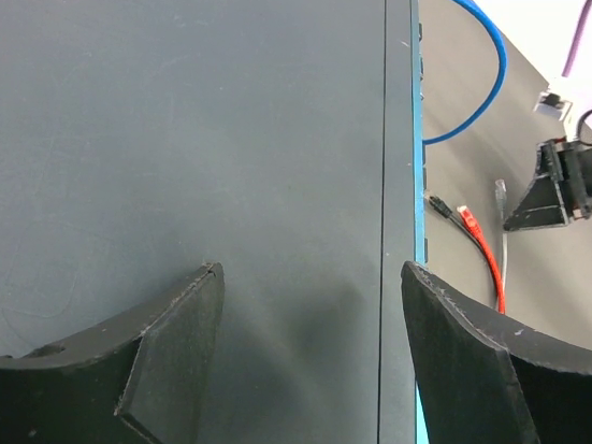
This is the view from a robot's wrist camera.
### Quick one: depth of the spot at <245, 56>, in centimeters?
19.1 centimeters

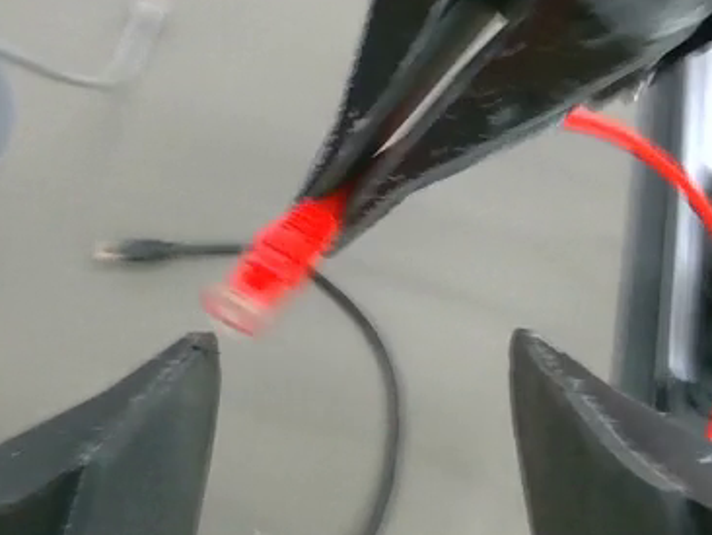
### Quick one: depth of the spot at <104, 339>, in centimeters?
47.6 centimeters

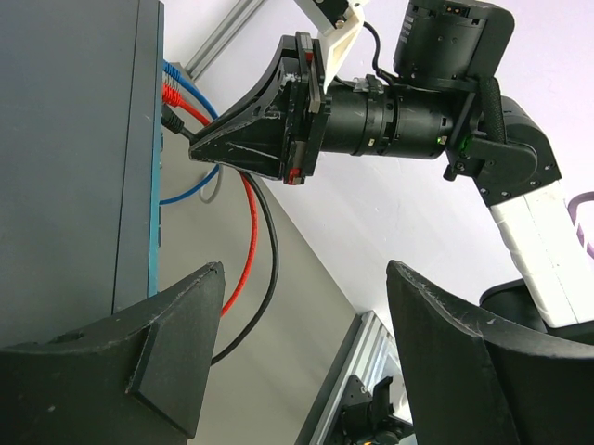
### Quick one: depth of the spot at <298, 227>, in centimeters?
91.1 centimeters

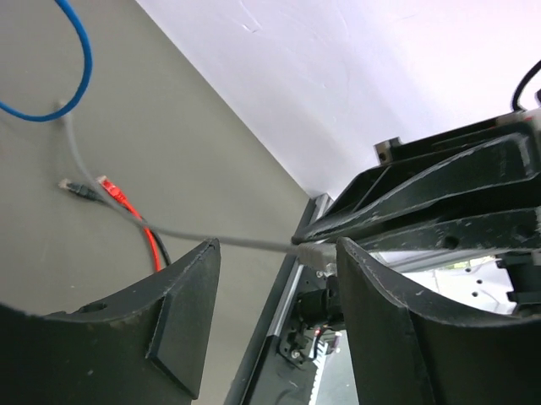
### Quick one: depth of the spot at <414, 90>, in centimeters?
60.5 centimeters

